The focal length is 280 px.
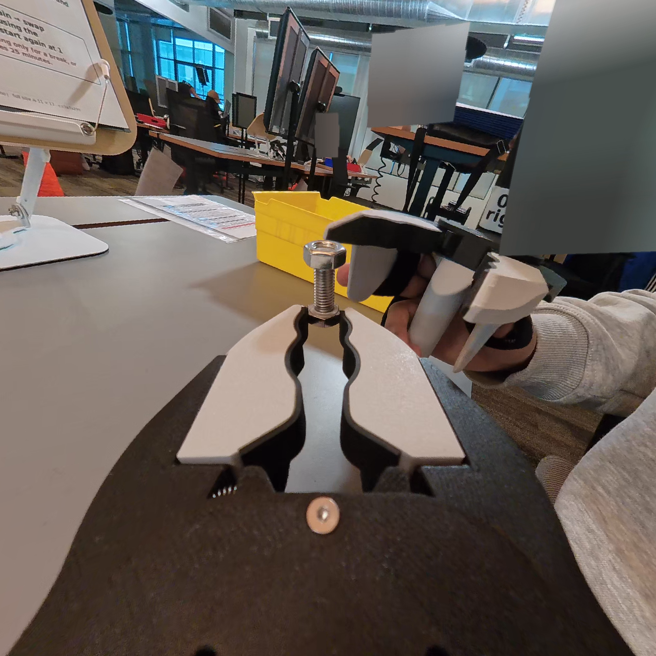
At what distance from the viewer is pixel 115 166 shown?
4.060 m

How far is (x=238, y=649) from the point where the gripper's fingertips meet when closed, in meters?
0.120

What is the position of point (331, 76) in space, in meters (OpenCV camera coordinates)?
(0.016, -1.156, 1.262)

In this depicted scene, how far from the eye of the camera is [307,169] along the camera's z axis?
2966mm

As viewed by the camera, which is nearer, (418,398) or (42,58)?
(418,398)

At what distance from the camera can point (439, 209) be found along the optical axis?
2.371 meters

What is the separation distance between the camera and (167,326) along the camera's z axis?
273mm

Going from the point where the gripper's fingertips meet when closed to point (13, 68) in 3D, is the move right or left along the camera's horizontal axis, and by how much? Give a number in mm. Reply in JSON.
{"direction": "left", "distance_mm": 283}

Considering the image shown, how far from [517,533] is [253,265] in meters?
0.448

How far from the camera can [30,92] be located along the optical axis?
259 mm

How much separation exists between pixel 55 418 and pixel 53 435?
0.043 feet

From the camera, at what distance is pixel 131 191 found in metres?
3.419

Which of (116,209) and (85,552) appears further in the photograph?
(116,209)

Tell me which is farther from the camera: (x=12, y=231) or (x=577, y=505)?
(x=12, y=231)

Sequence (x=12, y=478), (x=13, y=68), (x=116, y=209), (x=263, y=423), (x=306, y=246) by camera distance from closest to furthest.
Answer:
(x=263, y=423) → (x=306, y=246) → (x=12, y=478) → (x=13, y=68) → (x=116, y=209)

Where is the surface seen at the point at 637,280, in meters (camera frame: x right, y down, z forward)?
(1.895, -0.292, 1.684)

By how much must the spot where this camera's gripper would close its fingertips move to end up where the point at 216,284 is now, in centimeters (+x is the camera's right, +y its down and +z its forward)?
(-14.8, -4.9, 22.3)

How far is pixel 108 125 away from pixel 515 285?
448 mm

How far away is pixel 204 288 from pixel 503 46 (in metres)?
6.371

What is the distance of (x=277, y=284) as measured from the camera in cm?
40.8

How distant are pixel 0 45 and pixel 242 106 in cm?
361.2

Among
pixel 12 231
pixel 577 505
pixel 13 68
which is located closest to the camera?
pixel 577 505

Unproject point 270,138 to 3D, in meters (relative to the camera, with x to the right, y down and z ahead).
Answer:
(-0.544, -1.794, 2.601)

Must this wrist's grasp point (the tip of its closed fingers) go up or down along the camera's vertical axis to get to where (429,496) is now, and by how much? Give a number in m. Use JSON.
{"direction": "down", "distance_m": 0.045}

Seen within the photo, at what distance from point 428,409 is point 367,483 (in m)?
0.133

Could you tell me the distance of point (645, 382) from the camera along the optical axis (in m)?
0.247

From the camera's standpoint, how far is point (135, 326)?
26.3 centimetres
